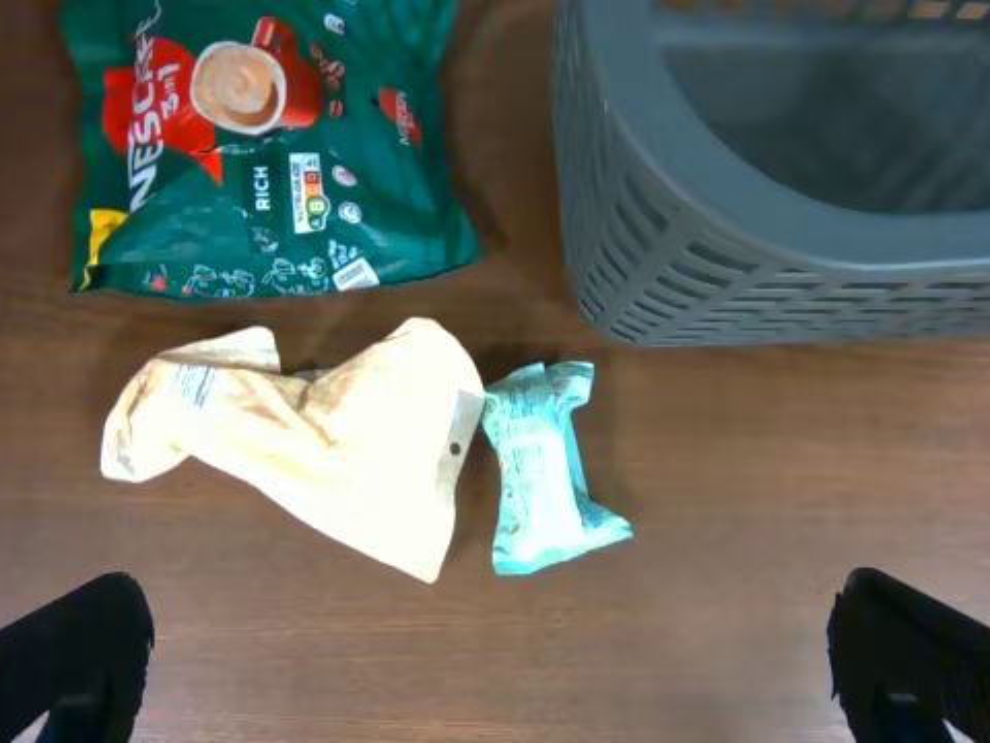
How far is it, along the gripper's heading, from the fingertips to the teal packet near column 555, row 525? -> 23.0 cm.
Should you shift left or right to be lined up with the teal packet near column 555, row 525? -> Easy: right.
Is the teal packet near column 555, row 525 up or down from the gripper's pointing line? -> The gripper should go down.
